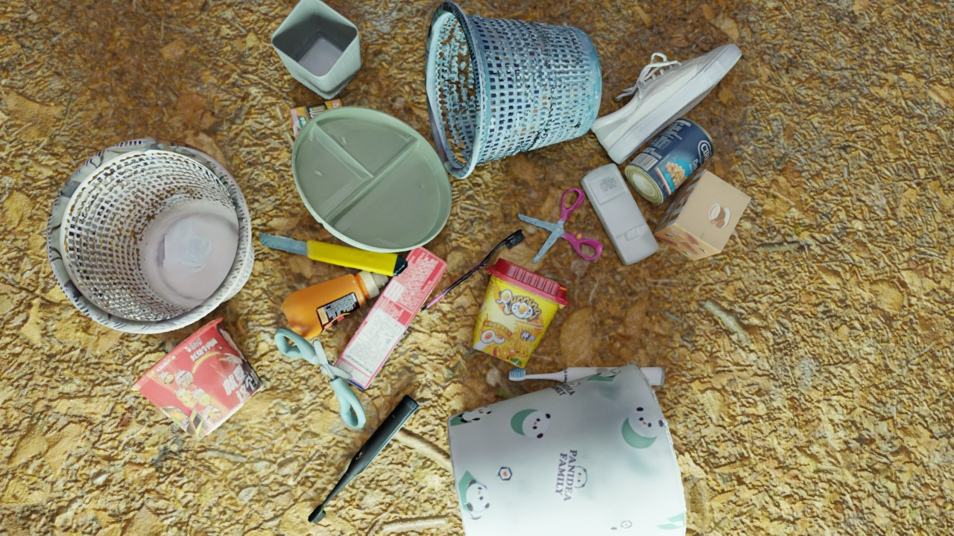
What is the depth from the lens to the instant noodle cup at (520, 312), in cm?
93.9
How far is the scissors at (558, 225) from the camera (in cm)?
100.2
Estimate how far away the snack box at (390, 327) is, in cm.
94.7
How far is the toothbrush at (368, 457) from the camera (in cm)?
93.7
